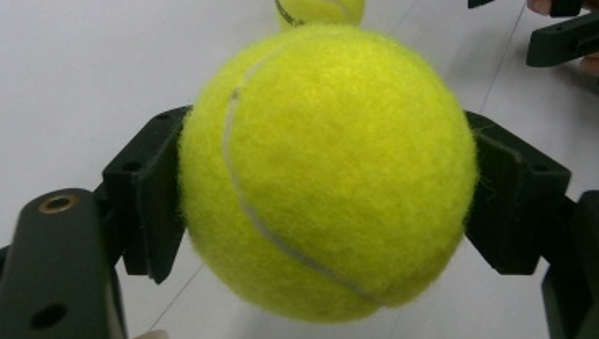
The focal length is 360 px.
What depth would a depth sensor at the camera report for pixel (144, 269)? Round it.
8 centimeters
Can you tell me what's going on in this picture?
A black gripper is holding a fuzzy yellow-green tennis ball up close to the camera. Another similar ball is partly visible behind it, and some fingers and dark gripper-like parts show at the upper right. The background is a pale surface with thin lines.
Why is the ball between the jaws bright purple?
It's actually yellow-green, not purple.
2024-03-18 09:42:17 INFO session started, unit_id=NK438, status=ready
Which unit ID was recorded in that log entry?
NK438
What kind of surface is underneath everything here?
It's a smooth, pale grey or white surface with thin dark seam lines.
